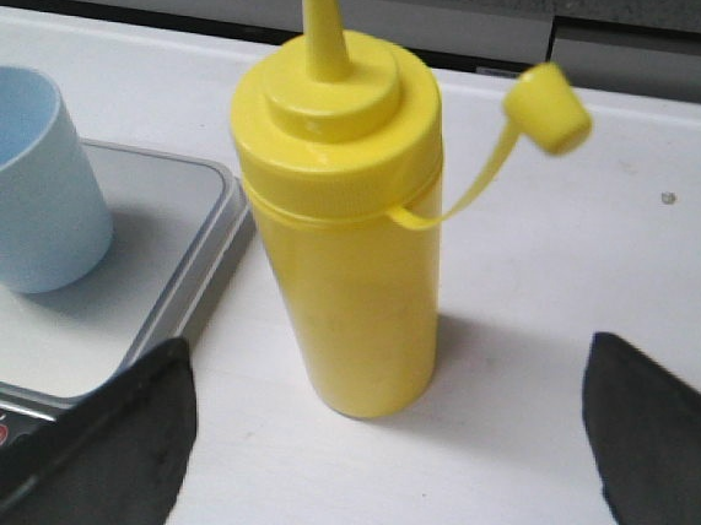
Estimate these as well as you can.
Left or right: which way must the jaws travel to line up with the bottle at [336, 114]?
Left

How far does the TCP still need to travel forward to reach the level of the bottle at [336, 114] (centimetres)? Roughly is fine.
5 cm

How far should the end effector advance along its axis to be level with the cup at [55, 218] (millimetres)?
136 mm

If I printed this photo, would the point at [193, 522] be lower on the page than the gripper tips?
Yes

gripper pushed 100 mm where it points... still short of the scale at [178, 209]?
Yes

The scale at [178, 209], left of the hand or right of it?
Left

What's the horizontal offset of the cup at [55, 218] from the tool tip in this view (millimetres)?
142 mm left

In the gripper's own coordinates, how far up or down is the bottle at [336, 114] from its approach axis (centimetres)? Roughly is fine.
4 cm up

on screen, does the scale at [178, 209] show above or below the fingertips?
Above

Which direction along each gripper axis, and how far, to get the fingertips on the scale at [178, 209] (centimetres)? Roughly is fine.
11 cm left, 4 cm down, 20 cm forward

